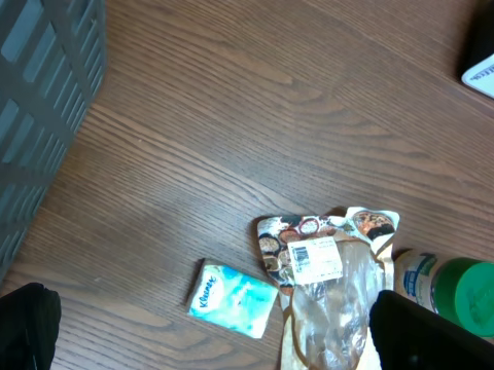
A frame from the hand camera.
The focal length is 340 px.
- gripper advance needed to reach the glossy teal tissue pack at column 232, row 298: 16 cm.
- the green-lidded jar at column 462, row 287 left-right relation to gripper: Right.
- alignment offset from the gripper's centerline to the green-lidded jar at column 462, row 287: 22 cm right and 13 cm down.
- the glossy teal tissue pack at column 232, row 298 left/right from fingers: 2 cm right.
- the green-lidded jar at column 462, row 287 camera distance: 29 cm.
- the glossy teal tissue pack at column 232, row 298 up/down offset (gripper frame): 16 cm down.
